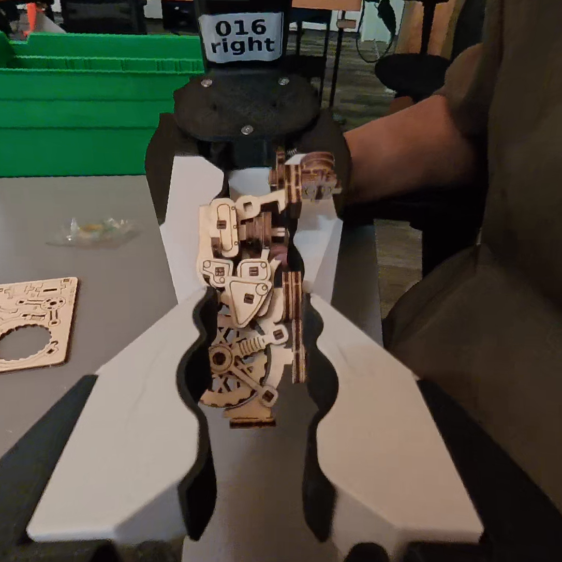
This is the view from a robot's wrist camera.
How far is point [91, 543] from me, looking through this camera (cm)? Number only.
5.6
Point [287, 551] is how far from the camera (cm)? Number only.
16.5
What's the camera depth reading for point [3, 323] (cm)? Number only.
26.4
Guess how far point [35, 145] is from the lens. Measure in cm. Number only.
43.5
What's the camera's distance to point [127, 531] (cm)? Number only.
5.8
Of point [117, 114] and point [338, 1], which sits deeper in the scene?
point [338, 1]
